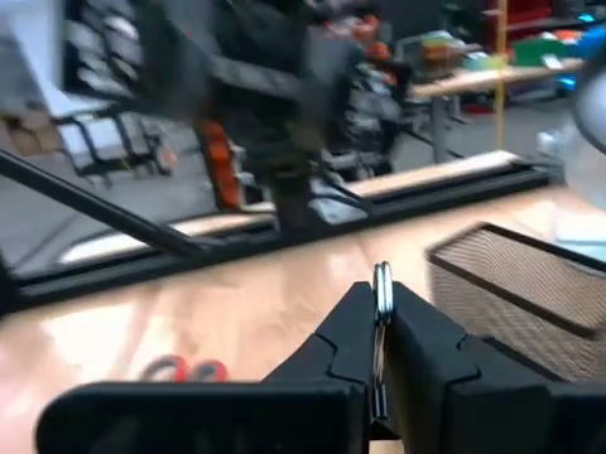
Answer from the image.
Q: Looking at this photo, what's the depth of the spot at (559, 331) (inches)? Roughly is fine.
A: About 7 inches
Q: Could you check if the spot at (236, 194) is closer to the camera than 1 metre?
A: Nope
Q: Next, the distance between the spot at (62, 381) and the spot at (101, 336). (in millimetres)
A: About 59 millimetres
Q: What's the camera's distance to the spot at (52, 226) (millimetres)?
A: About 3127 millimetres
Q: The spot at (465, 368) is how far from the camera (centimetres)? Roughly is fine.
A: About 6 centimetres
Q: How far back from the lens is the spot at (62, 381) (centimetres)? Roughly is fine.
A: About 36 centimetres
